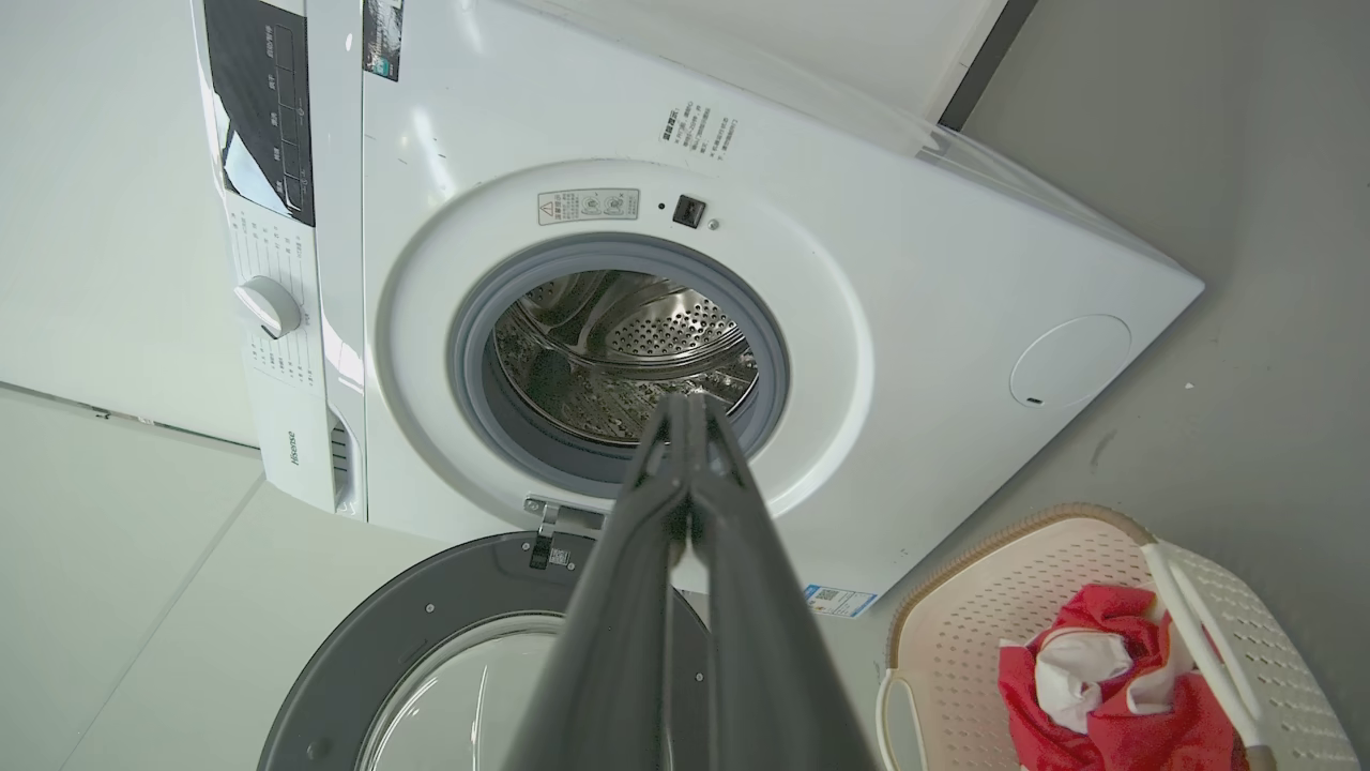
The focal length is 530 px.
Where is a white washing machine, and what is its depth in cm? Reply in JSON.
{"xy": [578, 215], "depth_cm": 42.9}
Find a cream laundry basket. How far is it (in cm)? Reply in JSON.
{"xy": [991, 601], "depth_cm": 51.8}
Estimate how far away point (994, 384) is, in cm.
51.2
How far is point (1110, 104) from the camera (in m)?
0.623
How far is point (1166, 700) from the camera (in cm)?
35.7
